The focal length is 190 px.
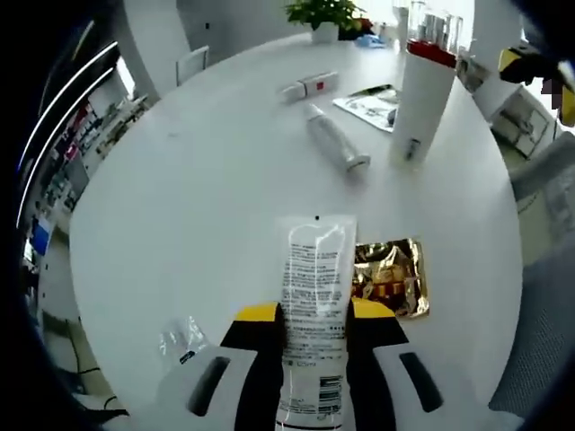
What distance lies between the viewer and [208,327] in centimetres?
12.2

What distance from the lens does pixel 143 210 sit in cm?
19.5

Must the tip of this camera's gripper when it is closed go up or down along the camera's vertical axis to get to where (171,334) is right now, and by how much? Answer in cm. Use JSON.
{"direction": "down", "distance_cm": 5.2}

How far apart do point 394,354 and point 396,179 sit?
159 millimetres

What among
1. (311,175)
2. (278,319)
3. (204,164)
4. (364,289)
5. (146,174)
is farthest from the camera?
(146,174)

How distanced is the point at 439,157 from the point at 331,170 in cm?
14.0

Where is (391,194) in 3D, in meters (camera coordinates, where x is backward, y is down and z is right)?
(-0.163, -0.025, 0.078)

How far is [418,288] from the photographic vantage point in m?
0.120

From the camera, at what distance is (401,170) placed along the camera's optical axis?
176mm

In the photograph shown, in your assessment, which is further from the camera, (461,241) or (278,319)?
(461,241)

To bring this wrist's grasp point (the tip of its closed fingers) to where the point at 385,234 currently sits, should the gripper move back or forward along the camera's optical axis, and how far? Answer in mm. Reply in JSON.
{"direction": "forward", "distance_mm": 21}

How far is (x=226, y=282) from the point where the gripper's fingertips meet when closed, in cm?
6.4

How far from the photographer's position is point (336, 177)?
0.178 metres

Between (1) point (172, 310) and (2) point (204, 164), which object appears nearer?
(1) point (172, 310)

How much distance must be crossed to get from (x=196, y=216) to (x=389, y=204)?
0.190 metres

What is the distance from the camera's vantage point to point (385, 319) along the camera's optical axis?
0.249 feet

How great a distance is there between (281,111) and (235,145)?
9.2 centimetres

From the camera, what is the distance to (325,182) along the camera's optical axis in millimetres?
176

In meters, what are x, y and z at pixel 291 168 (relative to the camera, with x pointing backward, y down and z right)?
(-0.190, -0.054, -0.015)

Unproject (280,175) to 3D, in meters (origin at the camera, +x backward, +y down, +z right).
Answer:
(-0.187, -0.046, -0.026)

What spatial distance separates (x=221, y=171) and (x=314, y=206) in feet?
0.399

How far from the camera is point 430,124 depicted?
0.389 ft

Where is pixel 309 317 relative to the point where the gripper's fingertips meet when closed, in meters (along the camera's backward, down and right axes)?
(0.026, 0.004, 0.004)

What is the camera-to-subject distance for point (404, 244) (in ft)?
0.455

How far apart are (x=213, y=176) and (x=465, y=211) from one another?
28.2 cm

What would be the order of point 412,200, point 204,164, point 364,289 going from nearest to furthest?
point 364,289 → point 412,200 → point 204,164

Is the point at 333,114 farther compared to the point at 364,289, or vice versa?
the point at 333,114
